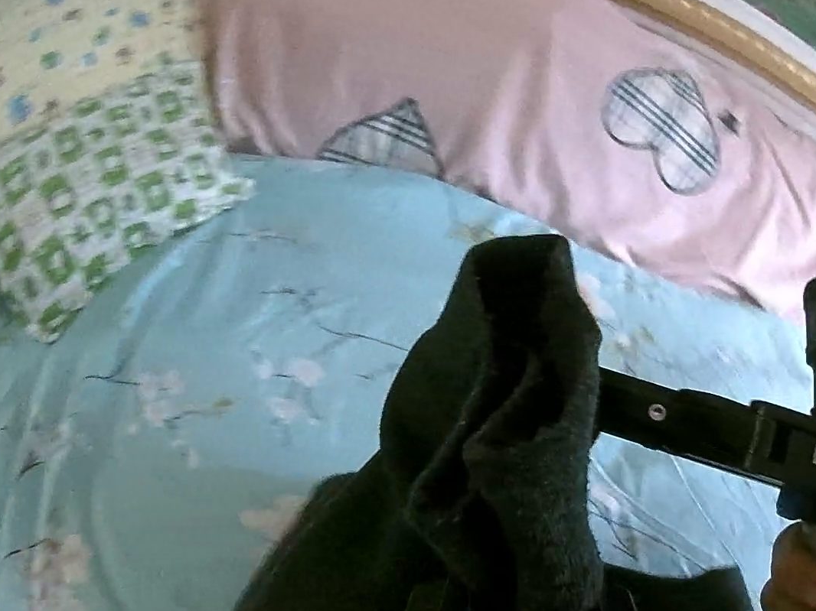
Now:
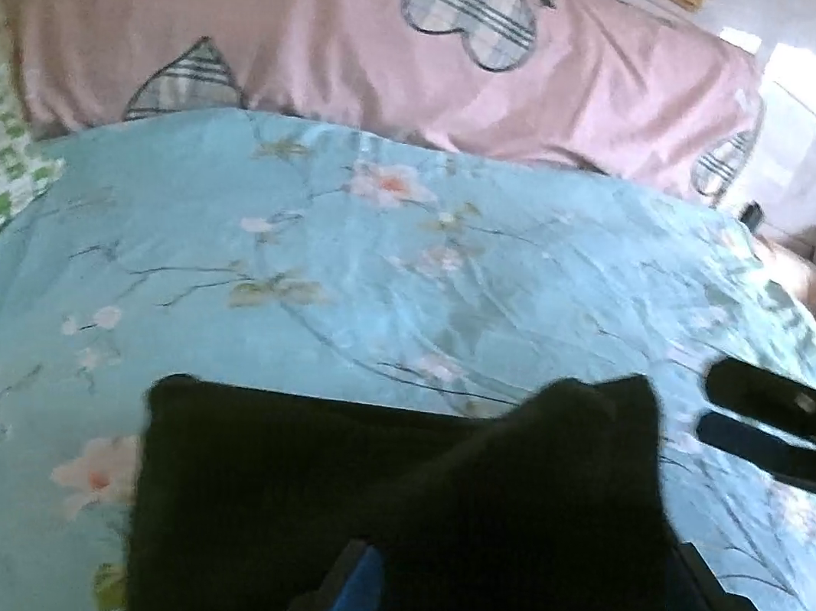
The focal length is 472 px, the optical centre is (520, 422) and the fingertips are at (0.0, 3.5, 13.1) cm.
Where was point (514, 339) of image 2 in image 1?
[673, 480]
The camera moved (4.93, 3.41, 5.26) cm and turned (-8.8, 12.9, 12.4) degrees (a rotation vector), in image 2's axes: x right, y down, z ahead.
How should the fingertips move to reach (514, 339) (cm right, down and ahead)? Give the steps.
In image 1: (673, 480)
Lens distortion: too large to triangulate
Depth ≈ 37.4 cm
Right of the camera = (x - centre x) · depth / focal length = (514 - 520) · 37.4 / 472 = -0.5 cm
Down from the camera = (y - centre y) · depth / focal length = (339 - 422) · 37.4 / 472 = -6.6 cm
Offset = (right, down, depth) - fingertips = (-0.5, -6.6, 37.4) - (0.0, 3.5, 13.1) = (-0.5, -10.1, 24.3) cm
If I closed now, would that point be between the fingertips? no
